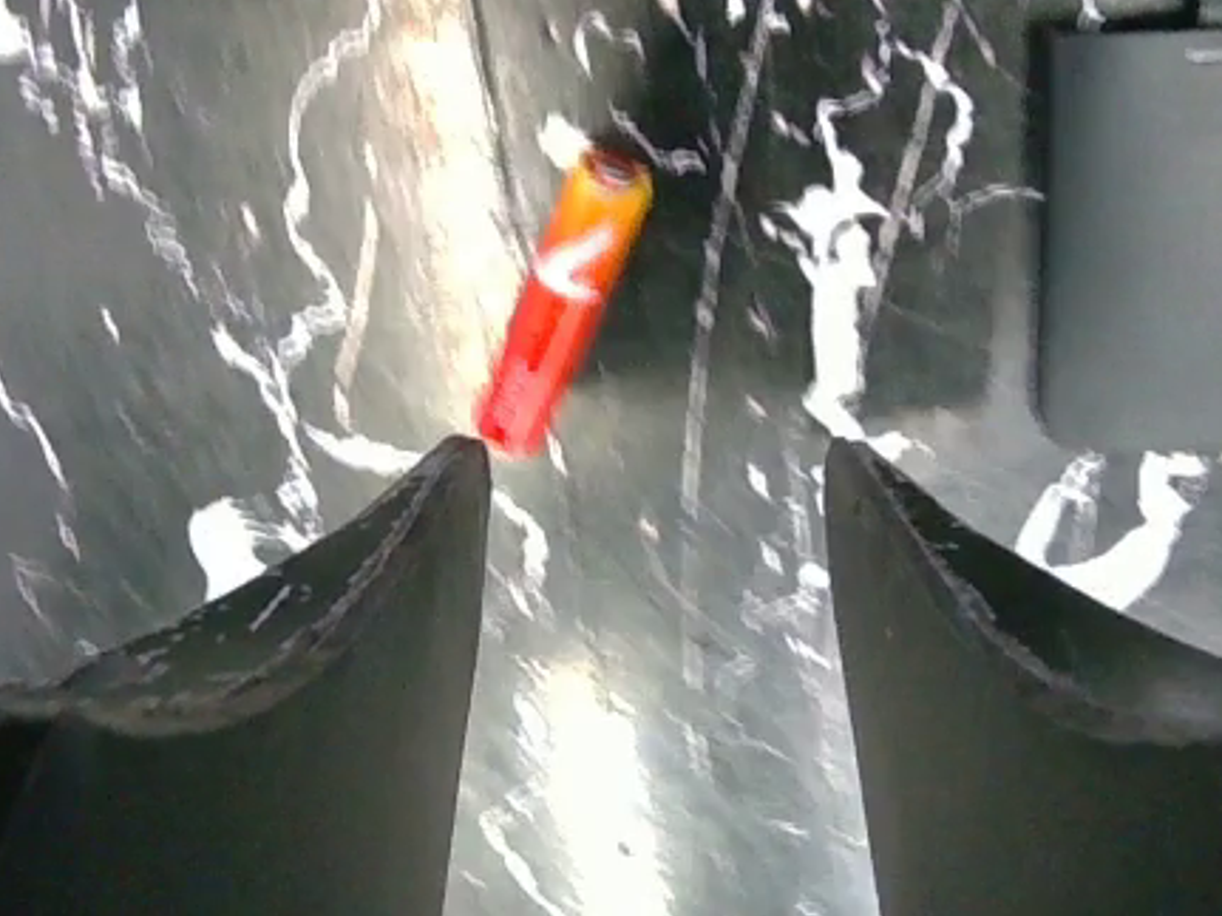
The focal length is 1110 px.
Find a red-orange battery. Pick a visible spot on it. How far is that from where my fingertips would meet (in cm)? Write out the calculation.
Where the fingertips would meet: at (661, 471), depth ≈ 14.9 cm
Red-orange battery: at (602, 202), depth ≈ 14.2 cm
Forward = object depth − fingertip depth = 14.2 − 14.9 = -0.7 cm
Right of the fingertips ≈ -0.7 cm
Down from the fingertips ≈ -3.5 cm
Total distance = √(forward² + right² + down²) = √((-0.7)² + (-0.7)² + (-3.5)²) = 3.6 cm
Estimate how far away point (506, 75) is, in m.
0.142
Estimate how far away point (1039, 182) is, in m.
0.141
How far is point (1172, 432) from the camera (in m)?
0.150
